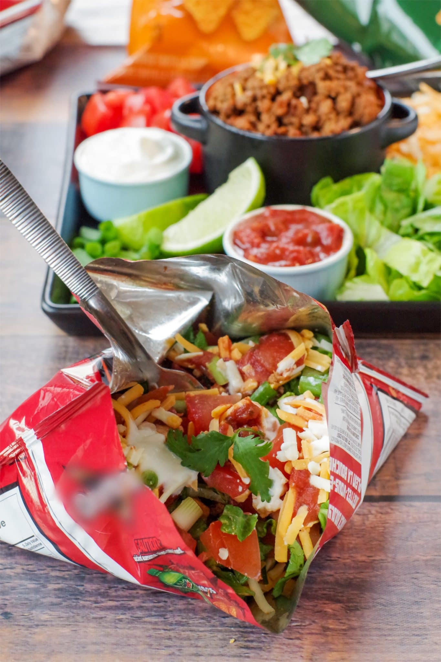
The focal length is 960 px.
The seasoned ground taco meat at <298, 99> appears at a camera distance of 21.2 in.
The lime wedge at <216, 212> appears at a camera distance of 20.9 in.
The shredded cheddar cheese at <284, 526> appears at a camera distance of 14.6 in.
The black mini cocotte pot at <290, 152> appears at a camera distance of 20.8 in.
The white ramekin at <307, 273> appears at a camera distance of 18.8 in.
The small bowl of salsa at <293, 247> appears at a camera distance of 19.2 in.
